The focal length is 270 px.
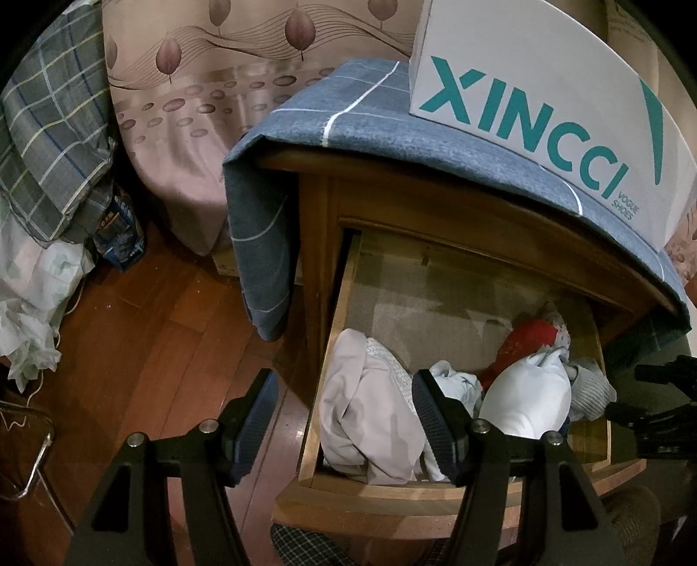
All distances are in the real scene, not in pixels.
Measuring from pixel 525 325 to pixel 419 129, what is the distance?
26.7 cm

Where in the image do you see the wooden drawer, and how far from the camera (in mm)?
(331, 335), 214 mm

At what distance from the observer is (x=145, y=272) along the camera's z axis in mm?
609

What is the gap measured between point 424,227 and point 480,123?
0.276 ft

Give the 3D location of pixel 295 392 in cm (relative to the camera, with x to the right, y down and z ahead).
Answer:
(-9.4, 18.1, 48.4)

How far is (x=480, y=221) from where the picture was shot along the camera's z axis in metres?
0.16

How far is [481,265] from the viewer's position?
1.103 ft

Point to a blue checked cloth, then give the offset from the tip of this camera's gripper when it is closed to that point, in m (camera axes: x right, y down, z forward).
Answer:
[349, 118], offset (0.003, -0.115, -0.032)

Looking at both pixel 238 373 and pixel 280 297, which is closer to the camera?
pixel 280 297

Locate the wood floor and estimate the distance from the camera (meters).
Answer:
(153, 340), 0.506 meters

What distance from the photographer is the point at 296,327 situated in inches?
22.15

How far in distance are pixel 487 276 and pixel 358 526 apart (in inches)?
14.05

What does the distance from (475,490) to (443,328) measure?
274 mm

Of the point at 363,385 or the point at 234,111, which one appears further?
the point at 234,111

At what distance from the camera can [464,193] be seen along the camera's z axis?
4.48 inches

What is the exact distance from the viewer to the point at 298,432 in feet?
1.45

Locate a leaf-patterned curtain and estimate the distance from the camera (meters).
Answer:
(196, 109), 0.360 meters

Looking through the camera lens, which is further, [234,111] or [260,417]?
[234,111]

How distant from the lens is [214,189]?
43.7cm

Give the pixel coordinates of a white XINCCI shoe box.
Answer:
(545, 100)

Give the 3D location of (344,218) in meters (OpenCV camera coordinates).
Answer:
(0.001, -0.059, 0.188)

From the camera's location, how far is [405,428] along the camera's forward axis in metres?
0.18
